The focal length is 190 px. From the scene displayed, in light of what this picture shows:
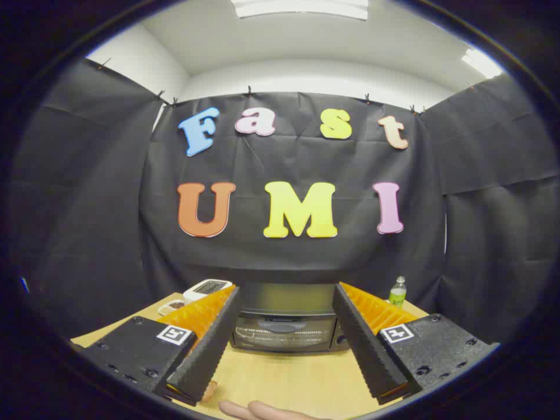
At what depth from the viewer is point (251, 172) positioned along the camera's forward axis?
2.973 ft

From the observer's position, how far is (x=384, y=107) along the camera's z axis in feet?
3.303

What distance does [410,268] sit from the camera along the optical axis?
30.01 inches

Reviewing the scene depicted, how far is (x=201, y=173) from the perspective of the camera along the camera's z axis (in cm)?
89.4

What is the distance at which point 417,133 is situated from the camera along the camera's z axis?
0.918 m

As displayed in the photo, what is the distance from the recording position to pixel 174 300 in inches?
24.40

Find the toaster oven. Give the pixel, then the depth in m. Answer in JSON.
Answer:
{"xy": [286, 326], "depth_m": 0.315}

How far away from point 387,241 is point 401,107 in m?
1.219

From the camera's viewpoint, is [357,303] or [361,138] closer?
[357,303]

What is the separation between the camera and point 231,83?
112.4cm

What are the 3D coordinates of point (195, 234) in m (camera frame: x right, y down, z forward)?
(-0.399, 0.131, 0.810)

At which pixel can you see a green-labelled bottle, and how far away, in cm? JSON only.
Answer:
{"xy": [396, 291], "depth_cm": 46.8}

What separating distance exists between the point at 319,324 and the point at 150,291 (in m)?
0.914

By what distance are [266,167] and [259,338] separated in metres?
0.825

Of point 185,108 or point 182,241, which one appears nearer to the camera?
point 182,241

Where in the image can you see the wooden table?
(283, 378)

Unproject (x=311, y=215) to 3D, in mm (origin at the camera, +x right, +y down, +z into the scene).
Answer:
(144, 29, 848)

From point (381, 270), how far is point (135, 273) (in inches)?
48.57

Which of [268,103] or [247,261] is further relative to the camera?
[268,103]

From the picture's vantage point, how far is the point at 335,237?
812 mm
